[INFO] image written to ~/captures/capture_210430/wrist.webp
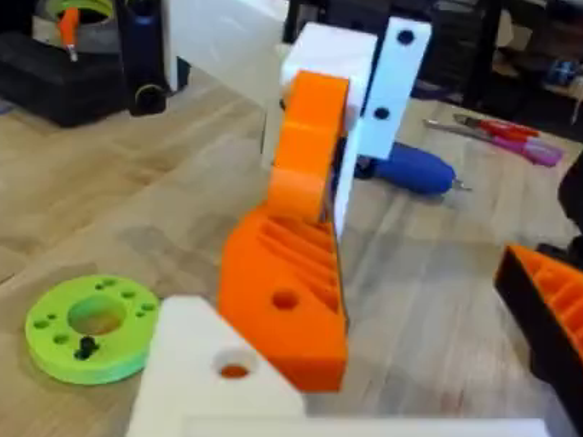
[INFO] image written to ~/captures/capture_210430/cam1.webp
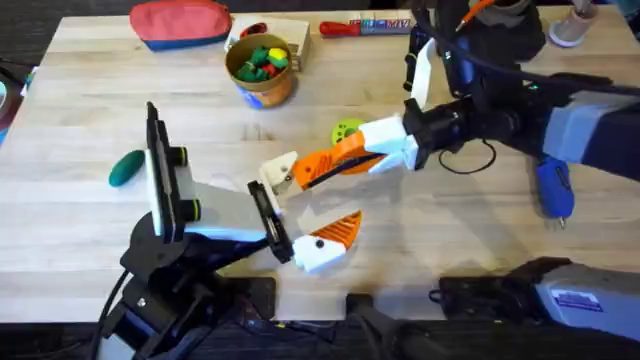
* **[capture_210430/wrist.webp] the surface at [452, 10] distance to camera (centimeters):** 166.0
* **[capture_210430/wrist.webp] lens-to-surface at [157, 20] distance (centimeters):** 31.6
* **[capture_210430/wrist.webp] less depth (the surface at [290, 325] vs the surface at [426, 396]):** surface at [290, 325]
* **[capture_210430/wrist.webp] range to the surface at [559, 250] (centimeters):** 54.1
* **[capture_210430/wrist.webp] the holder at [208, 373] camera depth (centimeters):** 10.3
